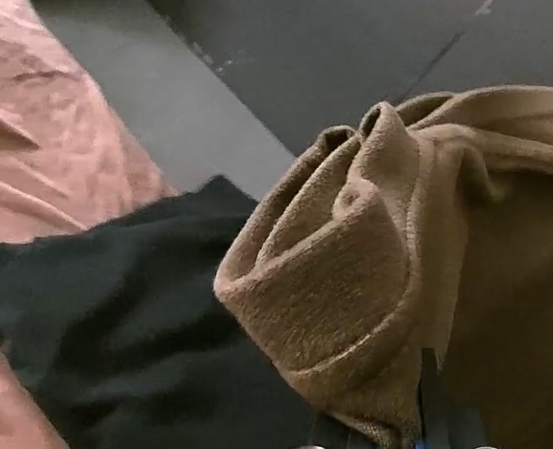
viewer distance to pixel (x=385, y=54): 1.01 meters
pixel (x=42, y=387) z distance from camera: 0.25 meters
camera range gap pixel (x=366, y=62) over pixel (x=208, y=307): 0.71 meters
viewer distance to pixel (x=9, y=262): 0.28 meters
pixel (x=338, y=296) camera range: 0.09 meters
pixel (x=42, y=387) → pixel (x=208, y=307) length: 0.14 meters
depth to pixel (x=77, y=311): 0.29 meters
